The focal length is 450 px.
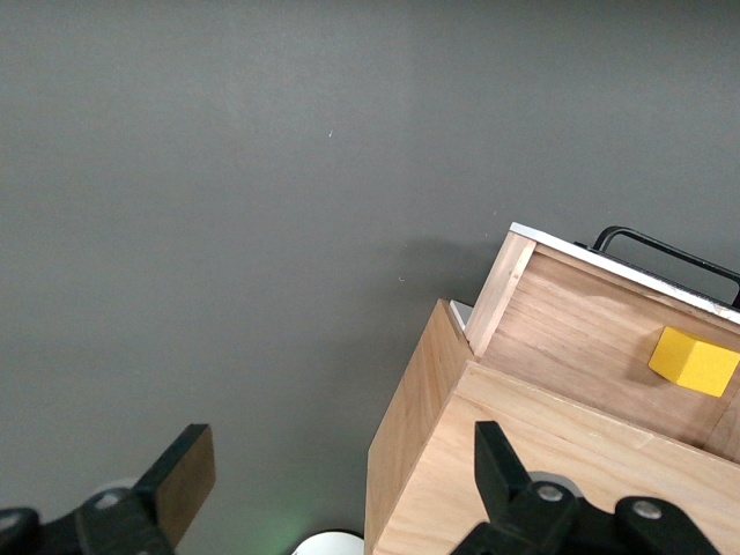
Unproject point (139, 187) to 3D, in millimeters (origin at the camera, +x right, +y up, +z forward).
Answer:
(-301, 121, 571)

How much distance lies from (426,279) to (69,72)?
50.8 centimetres

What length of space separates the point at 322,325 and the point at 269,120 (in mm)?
271

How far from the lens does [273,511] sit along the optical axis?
2.272 feet

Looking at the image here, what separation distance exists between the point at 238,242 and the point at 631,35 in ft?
1.761

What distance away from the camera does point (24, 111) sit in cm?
55.1

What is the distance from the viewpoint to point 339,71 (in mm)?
532

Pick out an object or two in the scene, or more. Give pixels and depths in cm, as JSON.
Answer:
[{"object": "block", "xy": [692, 361], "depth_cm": 43.8}]

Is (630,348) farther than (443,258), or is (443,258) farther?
(443,258)

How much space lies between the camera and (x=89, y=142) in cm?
55.9

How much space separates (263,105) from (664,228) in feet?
1.740

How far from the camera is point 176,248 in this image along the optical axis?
590 mm

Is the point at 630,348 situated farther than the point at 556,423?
Yes

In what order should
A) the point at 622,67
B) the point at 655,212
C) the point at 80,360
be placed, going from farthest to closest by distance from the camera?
the point at 80,360, the point at 655,212, the point at 622,67

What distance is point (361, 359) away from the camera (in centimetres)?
62.5

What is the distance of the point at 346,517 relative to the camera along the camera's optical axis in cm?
69.3

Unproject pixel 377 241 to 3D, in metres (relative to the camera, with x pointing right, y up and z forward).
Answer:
(0.005, 0.054, 0.583)

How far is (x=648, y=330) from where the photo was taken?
0.478 m
